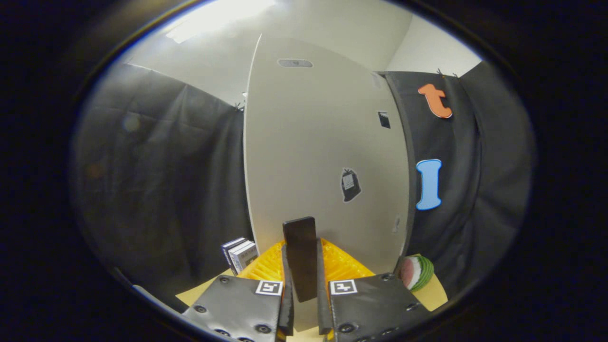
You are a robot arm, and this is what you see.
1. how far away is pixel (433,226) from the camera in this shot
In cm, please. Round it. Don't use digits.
sixty-one centimetres
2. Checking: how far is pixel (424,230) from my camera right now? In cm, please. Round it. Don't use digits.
sixty-four centimetres
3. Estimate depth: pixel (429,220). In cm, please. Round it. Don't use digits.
sixty-three centimetres
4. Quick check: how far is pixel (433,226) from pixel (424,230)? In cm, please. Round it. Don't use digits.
seven centimetres
